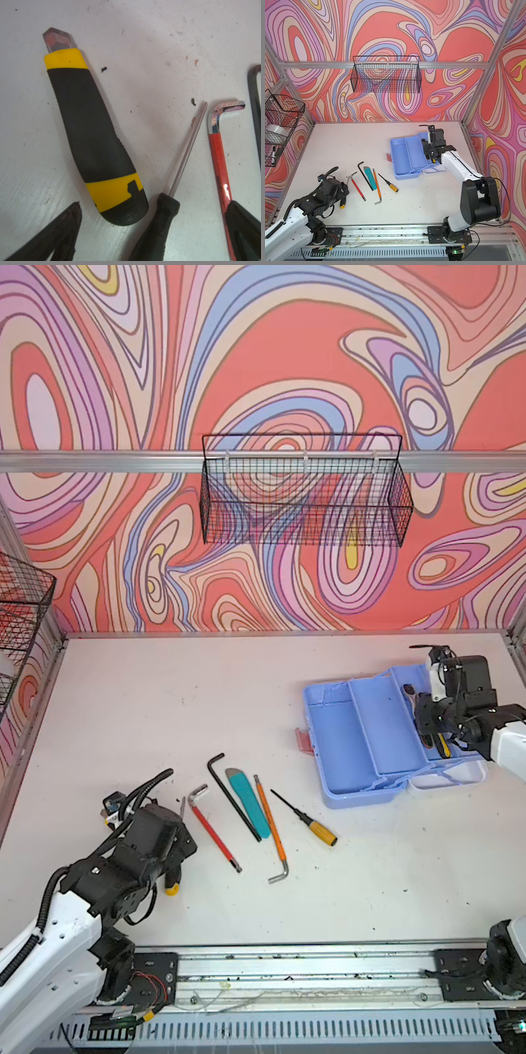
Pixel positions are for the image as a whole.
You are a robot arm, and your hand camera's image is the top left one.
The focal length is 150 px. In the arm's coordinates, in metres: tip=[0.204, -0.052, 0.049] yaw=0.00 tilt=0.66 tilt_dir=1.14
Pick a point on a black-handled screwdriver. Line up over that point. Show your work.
Black-handled screwdriver: at (160, 221)
Going straight down, the gripper lands at: (140, 199)
Error right in the picture ≈ 0.017 m
Error up in the picture ≈ -0.018 m
Picture right, in the arm's axes = (cos(yaw), sin(yaw)) = (cos(0.00), sin(0.00)) = (1.000, 0.000)
Picture up, in the arm's axes = (-sin(yaw), cos(yaw)) = (0.000, 1.000)
Move = error right × picture right + error up × picture up = 0.017 × (1.000, 0.000) + (-0.018) × (0.000, 1.000) = (0.017, -0.018) m
New position = tip + move = (0.204, -0.052) + (0.017, -0.018) = (0.221, -0.070) m
Length of the move = √(0.017² + (-0.018)²) = 0.025 m
Lined up before the move (within 0.02 m)? 0.025 ≥ 0.02, so no
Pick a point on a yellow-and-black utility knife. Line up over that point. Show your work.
Yellow-and-black utility knife: at (91, 135)
Going straight down, the gripper lands at: (140, 199)
Error right in the picture ≈ -0.039 m
Error up in the picture ≈ 0.048 m
Picture right, in the arm's axes = (cos(yaw), sin(yaw)) = (cos(0.00), sin(0.00)) = (1.000, 0.000)
Picture up, in the arm's axes = (-sin(yaw), cos(yaw)) = (0.000, 1.000)
Move = error right × picture right + error up × picture up = -0.039 × (1.000, 0.000) + 0.048 × (0.000, 1.000) = (-0.039, 0.048) m
New position = tip + move = (0.204, -0.052) + (-0.039, 0.048) = (0.165, -0.004) m
Length of the move = √((-0.039)² + 0.048²) = 0.062 m
Lined up before the move (within 0.02 m)? 0.062 ≥ 0.02, so no
